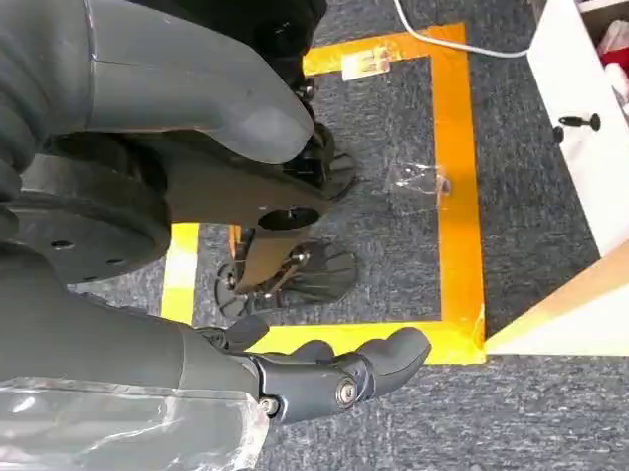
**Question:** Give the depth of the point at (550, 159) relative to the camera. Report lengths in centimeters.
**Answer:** 65.4 cm.

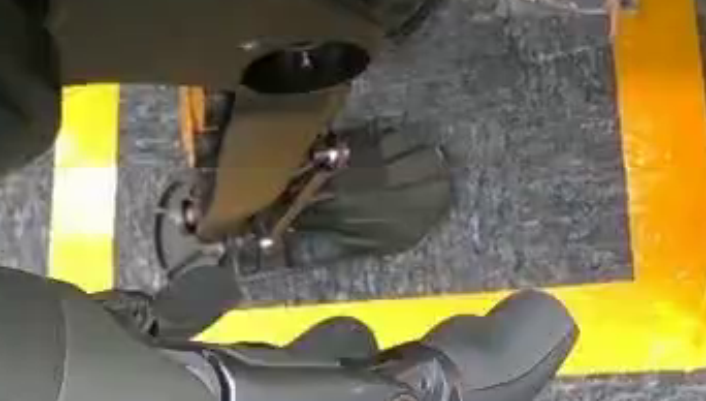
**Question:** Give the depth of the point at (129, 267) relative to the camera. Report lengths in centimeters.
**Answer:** 75.0 cm.

